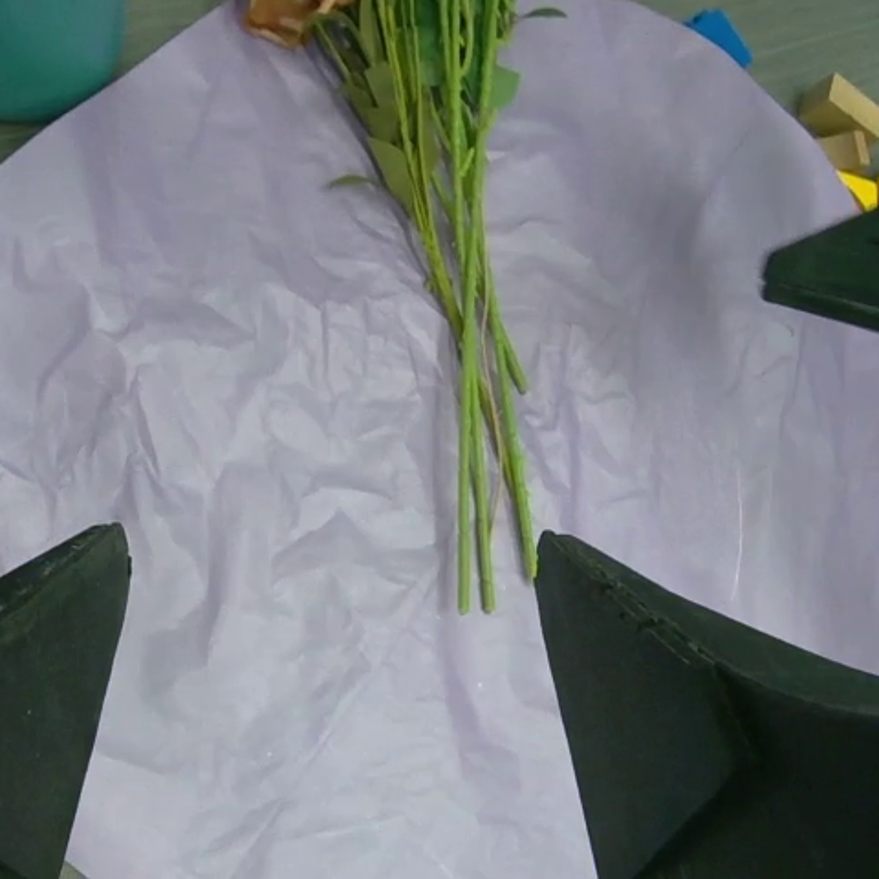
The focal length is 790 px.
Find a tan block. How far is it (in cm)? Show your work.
Location: (841, 110)
Endpoints: (809, 89), (875, 142)
Size in pixels = √((875 − 809)² + (142 − 89)²) = 85 px
Actual size ≈ 5.8 cm
Distance = focal length × actual size ÷ size in pixels = 790 × 5.8 ÷ 85 = 53.9 cm
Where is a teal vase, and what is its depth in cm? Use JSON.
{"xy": [10, 55], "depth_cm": 30.9}
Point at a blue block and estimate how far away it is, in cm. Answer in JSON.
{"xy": [722, 41], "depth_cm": 48.2}
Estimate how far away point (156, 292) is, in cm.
34.6
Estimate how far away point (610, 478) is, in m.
0.43
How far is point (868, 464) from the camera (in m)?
0.47
